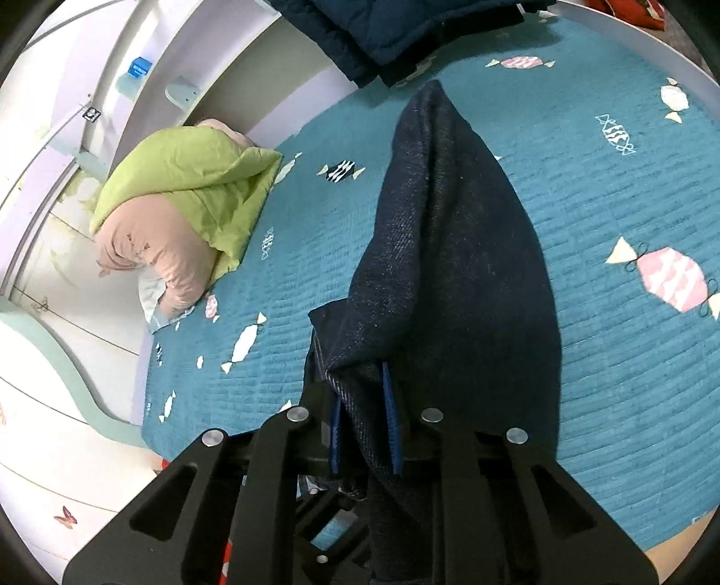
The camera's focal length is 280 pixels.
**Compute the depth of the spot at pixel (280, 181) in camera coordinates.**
~31.7 inches

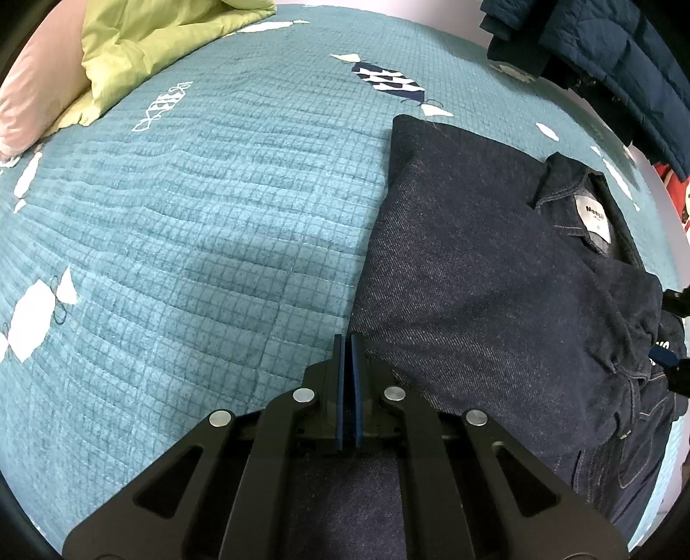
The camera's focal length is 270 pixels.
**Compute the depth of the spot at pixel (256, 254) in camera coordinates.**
~5.6 inches

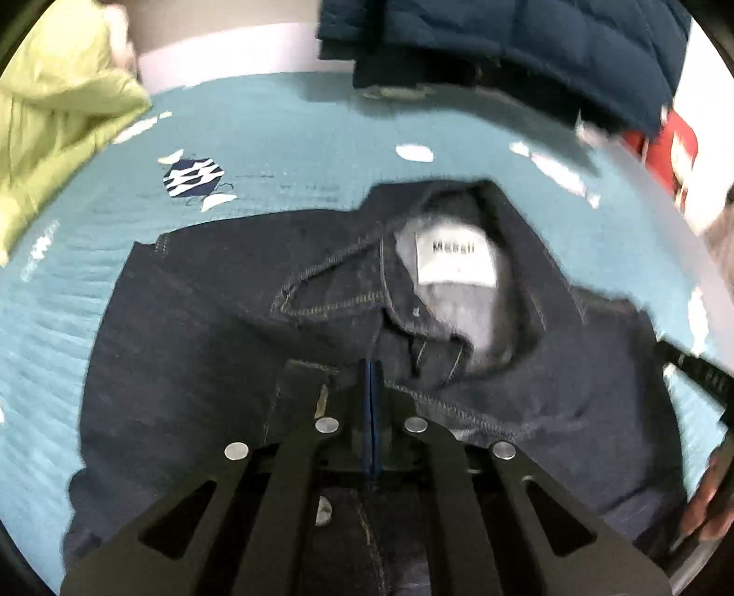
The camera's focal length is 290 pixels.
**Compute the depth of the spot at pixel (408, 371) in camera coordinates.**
~5.9 inches

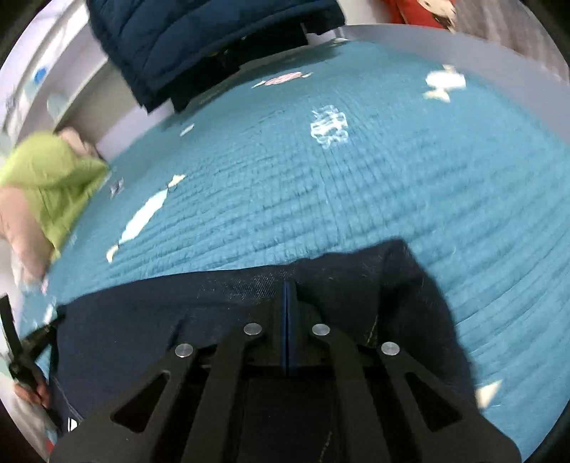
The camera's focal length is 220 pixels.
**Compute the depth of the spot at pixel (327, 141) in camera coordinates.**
~9.1 inches

